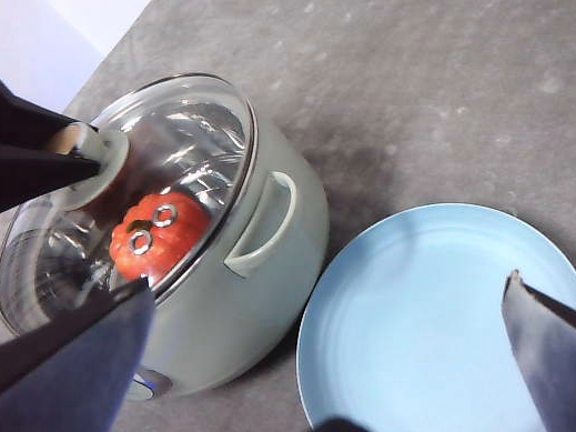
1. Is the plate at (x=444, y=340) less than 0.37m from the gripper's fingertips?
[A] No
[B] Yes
B
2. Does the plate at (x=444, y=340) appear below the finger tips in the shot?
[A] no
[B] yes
B
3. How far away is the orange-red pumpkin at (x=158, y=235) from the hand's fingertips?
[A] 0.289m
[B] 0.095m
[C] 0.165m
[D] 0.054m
A
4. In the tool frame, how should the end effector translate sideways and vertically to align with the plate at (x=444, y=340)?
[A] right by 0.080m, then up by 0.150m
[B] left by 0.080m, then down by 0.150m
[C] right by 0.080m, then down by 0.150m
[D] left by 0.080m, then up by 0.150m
C
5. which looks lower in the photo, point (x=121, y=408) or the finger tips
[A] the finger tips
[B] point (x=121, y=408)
B
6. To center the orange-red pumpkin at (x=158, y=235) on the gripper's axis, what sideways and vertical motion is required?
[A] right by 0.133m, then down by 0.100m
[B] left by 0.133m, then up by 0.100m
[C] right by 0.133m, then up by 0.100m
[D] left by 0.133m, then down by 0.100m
D
